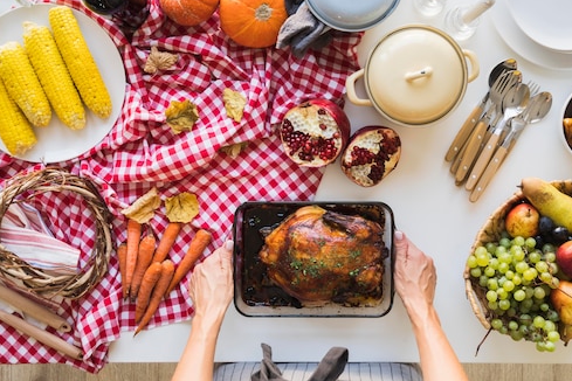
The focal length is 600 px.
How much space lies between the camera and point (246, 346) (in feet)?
4.62

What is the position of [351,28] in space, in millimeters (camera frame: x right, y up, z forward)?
(132, 327, 1202)

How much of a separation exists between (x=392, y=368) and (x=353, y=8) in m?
0.80

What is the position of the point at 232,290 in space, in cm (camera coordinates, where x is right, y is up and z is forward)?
(-12, -22, 135)

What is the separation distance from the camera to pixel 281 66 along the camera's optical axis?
54.8 inches

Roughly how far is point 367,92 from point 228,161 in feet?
1.22

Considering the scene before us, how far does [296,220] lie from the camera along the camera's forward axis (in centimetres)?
130

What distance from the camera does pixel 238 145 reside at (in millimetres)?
1387

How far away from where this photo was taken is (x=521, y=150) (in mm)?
1373

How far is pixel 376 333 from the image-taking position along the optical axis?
1.40 meters

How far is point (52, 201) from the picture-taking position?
1.42 meters

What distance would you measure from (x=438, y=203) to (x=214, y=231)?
1.73 ft

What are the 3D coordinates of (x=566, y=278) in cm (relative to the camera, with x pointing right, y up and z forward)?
(59, -19, 127)

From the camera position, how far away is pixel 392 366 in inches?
54.8

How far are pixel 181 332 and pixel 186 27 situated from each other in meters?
0.71

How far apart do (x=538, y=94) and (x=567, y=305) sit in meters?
0.47

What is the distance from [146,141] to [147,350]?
0.49 meters

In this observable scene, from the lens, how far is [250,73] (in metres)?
1.40
